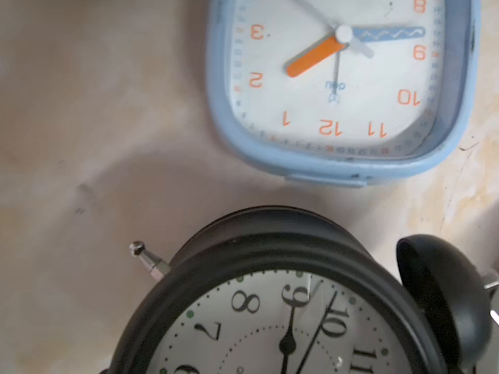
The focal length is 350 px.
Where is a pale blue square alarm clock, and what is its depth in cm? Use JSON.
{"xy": [342, 54], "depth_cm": 12.5}
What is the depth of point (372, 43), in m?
0.13
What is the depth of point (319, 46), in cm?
12.4
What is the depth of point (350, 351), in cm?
8.4
